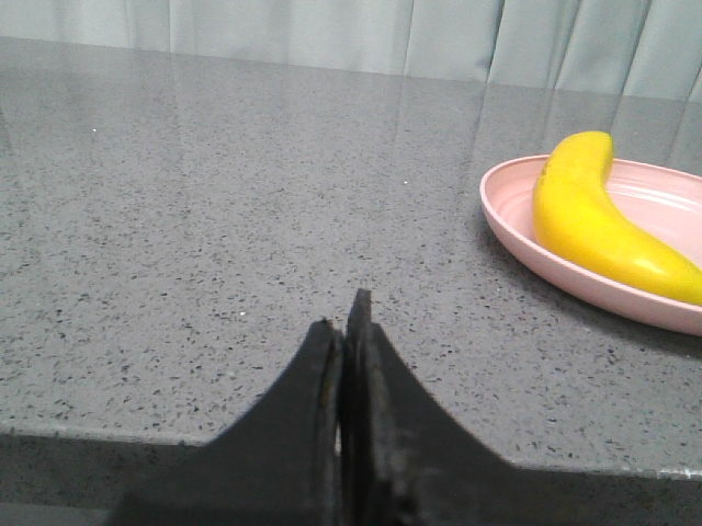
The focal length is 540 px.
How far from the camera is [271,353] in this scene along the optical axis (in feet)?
0.737

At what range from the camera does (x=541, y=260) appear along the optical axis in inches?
10.48

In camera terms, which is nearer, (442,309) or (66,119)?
(442,309)

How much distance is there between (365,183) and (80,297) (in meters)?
0.209

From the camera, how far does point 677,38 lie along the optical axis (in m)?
0.717

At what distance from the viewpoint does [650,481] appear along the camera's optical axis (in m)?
0.187

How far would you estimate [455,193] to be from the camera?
392mm

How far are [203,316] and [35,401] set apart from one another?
0.234ft

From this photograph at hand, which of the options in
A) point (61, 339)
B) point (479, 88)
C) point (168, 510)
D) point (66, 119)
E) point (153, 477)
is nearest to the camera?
point (168, 510)

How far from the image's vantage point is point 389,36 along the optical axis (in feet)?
2.343

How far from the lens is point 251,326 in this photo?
0.240 metres

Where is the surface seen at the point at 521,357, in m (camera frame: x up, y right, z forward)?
(-0.050, 0.074, 0.235)

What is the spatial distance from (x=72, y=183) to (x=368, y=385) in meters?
0.333

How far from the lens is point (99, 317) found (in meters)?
0.238

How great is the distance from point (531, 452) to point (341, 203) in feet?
0.686

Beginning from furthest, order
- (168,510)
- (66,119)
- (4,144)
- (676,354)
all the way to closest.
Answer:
(66,119) > (4,144) > (676,354) > (168,510)

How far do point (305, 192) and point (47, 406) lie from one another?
21.6 cm

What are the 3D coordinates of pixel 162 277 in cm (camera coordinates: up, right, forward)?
(-1.8, -9.3, 26.8)

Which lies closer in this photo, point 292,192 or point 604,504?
point 604,504

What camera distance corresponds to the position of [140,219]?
0.319 m

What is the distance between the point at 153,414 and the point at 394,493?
15.8 cm

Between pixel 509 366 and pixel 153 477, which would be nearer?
pixel 153 477

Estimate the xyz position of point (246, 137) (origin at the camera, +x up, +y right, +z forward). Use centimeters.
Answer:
(8.9, -9.0, 46.4)
